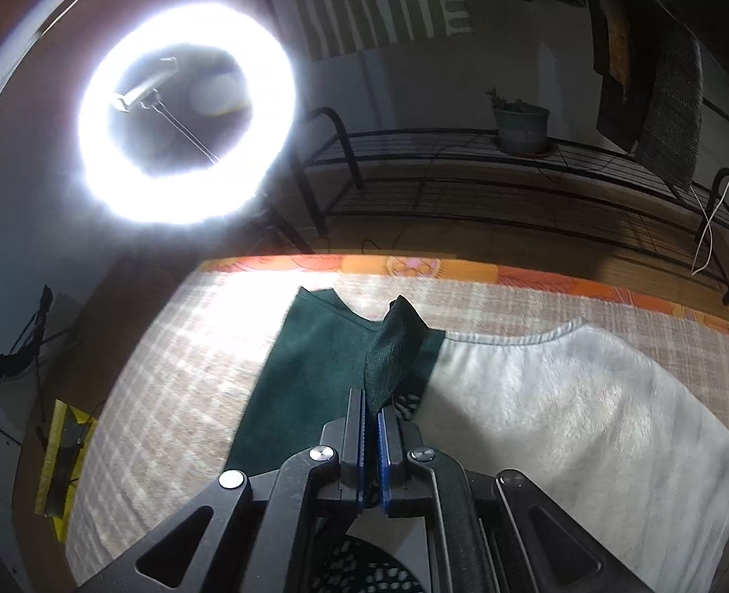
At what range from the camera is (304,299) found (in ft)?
0.87

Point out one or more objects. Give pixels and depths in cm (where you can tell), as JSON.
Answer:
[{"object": "blanket", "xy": [175, 370], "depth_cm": 27.4}, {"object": "bright ring light", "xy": [184, 121]}, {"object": "plant pot", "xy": [521, 123], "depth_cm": 51.3}, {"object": "black wire rack", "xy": [504, 182]}, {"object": "garment", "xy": [575, 408], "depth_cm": 14.1}, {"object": "yellow bag", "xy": [64, 465]}]

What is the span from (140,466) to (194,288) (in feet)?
0.87

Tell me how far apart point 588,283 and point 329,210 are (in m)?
0.86

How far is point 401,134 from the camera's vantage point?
2.730 ft

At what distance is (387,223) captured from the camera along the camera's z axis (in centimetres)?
86.1

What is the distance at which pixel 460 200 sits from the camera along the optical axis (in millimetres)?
843

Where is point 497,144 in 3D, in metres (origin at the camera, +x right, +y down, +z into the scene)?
(0.337, -0.396, 0.610)

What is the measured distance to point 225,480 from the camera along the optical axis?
0.200 ft

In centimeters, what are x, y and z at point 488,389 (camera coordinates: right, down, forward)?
(8.2, 6.0, 17.1)

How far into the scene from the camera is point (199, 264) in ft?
1.44

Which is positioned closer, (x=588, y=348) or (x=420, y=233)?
(x=588, y=348)

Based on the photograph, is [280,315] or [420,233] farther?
[420,233]

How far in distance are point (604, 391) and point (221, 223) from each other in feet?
1.38

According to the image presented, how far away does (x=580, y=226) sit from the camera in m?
0.67

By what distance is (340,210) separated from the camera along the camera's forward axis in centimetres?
96.2

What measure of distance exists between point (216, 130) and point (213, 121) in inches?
0.44

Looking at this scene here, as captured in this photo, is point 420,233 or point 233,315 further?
point 420,233
